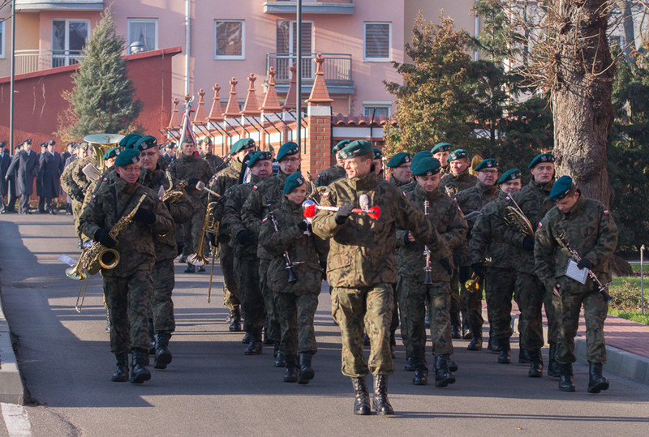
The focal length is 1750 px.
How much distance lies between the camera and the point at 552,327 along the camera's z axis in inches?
638

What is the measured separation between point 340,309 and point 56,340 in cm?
605

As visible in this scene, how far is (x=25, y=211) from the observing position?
54154 mm

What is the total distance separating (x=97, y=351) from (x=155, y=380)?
252 cm

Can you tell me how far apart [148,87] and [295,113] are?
3467 cm

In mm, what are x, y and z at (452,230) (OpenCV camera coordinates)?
(1168, 111, 15978)

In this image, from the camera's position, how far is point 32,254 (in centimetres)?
3458

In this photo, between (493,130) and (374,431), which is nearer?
(374,431)

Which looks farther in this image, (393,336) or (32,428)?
(393,336)

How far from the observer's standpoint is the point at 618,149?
125 feet

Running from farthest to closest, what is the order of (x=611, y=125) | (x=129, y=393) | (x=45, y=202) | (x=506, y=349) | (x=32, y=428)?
(x=45, y=202), (x=611, y=125), (x=506, y=349), (x=129, y=393), (x=32, y=428)

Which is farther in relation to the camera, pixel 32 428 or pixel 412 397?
pixel 412 397

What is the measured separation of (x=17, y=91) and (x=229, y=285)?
54009mm

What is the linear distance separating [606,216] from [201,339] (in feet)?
19.4

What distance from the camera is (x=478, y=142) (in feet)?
123

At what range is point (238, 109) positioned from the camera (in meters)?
55.8

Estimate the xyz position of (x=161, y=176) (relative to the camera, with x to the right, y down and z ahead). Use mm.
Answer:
(-1605, -414, 17163)

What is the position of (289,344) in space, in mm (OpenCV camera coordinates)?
(-311, 1106, 15386)

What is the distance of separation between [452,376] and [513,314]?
6.99 metres

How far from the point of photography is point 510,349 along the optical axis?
59.8 feet

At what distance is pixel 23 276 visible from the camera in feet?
95.4

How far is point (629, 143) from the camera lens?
3946 centimetres

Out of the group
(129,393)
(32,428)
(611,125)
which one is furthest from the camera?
(611,125)
